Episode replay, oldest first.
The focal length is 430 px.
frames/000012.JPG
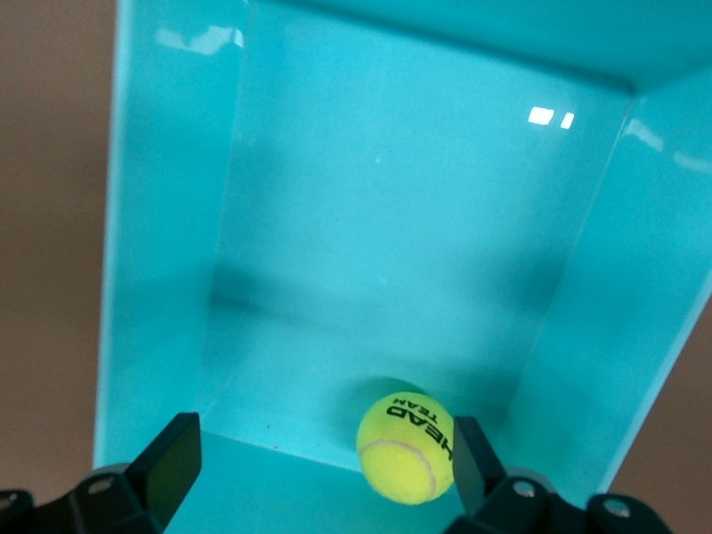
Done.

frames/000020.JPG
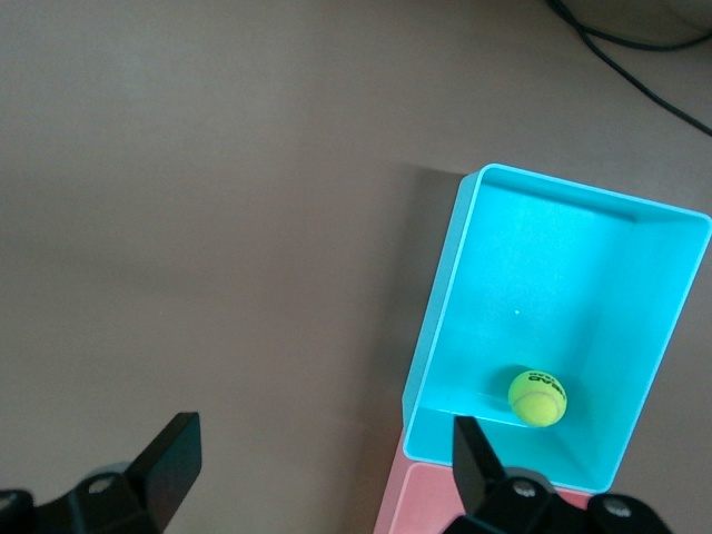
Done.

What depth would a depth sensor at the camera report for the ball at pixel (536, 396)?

19.7 inches

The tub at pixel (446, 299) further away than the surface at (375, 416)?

No

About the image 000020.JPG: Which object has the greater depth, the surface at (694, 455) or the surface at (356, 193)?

The surface at (694, 455)

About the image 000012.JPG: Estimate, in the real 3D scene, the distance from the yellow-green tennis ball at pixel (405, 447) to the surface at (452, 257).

4.5 inches

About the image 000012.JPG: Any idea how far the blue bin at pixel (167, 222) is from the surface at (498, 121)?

7.4 inches

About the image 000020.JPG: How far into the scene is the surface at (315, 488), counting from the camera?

22.9 inches

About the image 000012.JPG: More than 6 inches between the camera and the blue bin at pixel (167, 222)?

Yes

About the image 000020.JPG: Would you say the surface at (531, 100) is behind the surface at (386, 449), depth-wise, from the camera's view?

No

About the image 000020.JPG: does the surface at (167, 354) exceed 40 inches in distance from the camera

No

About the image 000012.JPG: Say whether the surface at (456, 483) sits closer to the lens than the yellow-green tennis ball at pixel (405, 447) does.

Yes

